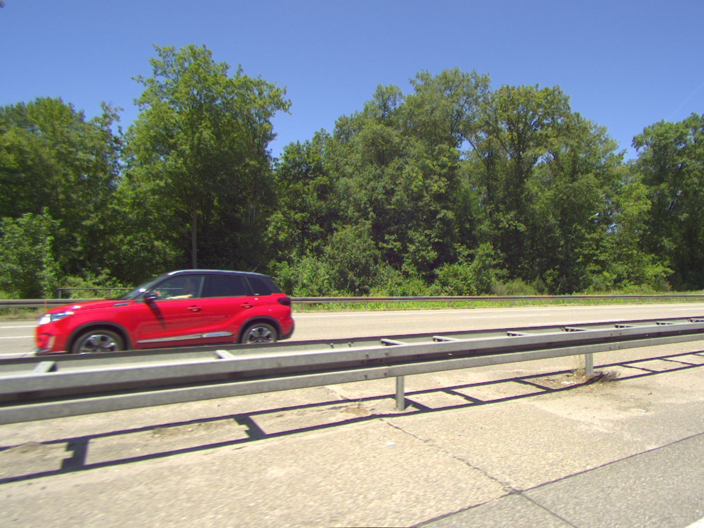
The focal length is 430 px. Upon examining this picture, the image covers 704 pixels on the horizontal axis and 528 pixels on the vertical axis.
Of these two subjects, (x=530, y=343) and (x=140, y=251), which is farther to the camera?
(x=140, y=251)

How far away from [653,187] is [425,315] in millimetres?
65968

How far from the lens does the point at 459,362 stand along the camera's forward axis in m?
4.72

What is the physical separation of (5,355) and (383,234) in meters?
41.8

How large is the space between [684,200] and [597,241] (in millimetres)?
18057

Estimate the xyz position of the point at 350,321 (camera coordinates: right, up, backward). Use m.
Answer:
(-0.03, -1.14, -8.90)

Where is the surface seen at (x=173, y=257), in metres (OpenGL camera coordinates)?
(-16.42, 0.55, -41.02)

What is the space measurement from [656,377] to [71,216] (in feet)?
138

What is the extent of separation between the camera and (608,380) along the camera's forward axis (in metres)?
6.18

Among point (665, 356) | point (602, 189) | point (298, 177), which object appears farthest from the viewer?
point (602, 189)

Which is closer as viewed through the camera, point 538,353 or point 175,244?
point 538,353

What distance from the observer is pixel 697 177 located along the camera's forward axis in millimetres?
68480

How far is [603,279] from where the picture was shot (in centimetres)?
5916

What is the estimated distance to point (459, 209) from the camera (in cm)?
6088

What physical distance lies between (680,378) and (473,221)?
59.6 metres

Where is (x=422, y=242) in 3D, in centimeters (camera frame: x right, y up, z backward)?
(806, 235, -4926)

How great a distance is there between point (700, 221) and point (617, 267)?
101ft

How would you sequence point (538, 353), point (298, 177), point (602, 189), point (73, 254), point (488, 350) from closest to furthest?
point (488, 350) → point (538, 353) → point (73, 254) → point (298, 177) → point (602, 189)

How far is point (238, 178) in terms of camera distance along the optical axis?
162 feet

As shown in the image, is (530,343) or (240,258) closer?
(530,343)

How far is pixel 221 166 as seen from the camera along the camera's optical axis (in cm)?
4080

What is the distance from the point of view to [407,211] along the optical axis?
5572cm

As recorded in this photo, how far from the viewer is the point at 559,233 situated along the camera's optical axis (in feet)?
181
